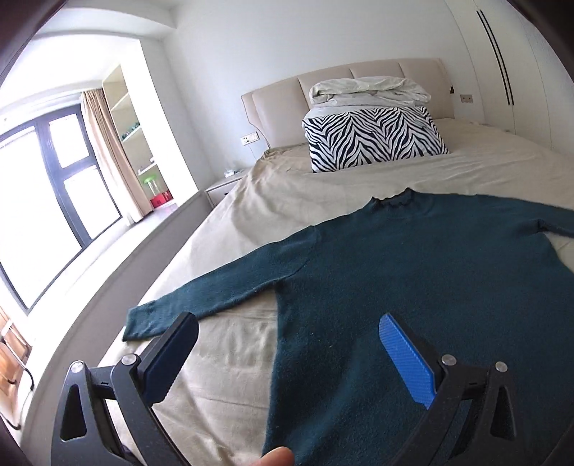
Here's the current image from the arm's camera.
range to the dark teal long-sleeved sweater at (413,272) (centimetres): 27.0
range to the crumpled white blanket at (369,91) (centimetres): 89.1
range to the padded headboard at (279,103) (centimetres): 168.1
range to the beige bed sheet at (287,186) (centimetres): 79.8
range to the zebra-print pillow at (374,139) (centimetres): 79.0
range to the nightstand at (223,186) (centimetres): 185.7
